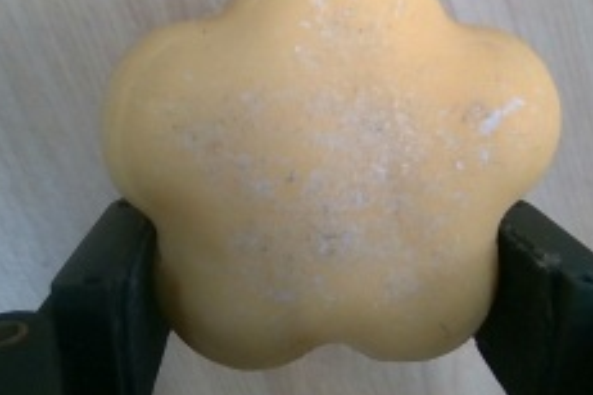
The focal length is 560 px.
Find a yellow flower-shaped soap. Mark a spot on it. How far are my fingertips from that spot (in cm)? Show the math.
Where the fingertips would meet: at (328, 245), depth ≈ 11.2 cm
Yellow flower-shaped soap: at (332, 124), depth ≈ 7.2 cm
Ahead = object depth - fingertip depth = 7.2 - 11.2 = -4.0 cm
Right of the fingertips ≈ -0.3 cm
Down from the fingertips ≈ -1.8 cm
Total distance = √(ahead² + right² + down²) = √((-4.0)² + (-0.3)² + (-1.8)²) = 4.4 cm
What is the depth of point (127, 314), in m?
0.070
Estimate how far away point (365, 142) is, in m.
0.073
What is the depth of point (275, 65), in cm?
7.0
